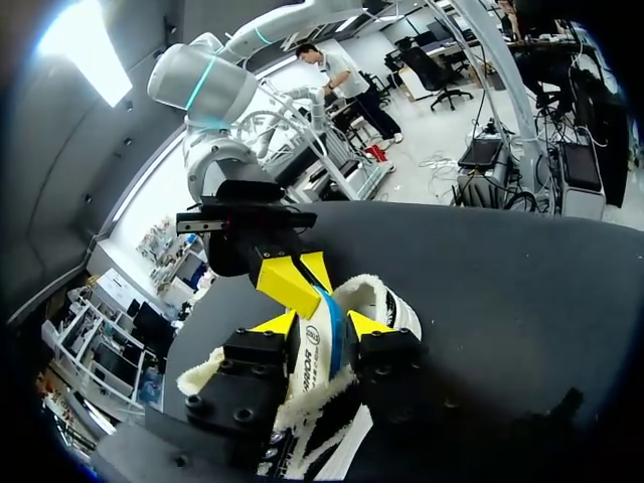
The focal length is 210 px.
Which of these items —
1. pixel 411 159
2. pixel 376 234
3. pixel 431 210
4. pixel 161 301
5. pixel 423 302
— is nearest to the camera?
pixel 423 302

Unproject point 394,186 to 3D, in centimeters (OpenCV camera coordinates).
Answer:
(62.1, -44.3, 176.1)

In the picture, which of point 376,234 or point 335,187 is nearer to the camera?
point 376,234

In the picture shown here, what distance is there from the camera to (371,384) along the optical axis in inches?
2.34

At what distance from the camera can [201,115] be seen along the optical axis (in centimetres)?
22.2

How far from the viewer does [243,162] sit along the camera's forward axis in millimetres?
219

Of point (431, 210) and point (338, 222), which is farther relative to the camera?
point (338, 222)

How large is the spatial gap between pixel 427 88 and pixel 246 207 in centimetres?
309.0

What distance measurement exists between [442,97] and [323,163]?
2372 millimetres

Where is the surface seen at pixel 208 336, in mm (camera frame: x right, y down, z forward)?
(-250, 216, 377)

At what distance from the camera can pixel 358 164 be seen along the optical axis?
170.8 cm

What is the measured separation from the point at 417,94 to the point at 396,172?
2.460 meters

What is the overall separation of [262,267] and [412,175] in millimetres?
1854

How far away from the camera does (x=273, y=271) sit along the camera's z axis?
0.121 metres

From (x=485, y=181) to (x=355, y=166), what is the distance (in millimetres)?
1142

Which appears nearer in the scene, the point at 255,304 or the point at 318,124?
the point at 255,304

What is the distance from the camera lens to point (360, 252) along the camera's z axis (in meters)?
0.252

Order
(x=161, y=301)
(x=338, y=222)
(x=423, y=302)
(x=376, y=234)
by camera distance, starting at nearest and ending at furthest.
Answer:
(x=423, y=302)
(x=376, y=234)
(x=338, y=222)
(x=161, y=301)

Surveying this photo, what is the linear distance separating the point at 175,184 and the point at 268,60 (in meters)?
3.568

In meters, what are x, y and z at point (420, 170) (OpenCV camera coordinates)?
(0.842, -0.584, 1.670)

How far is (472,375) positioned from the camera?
0.089 metres

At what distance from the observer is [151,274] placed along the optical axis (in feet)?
11.018

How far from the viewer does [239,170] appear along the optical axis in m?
0.190
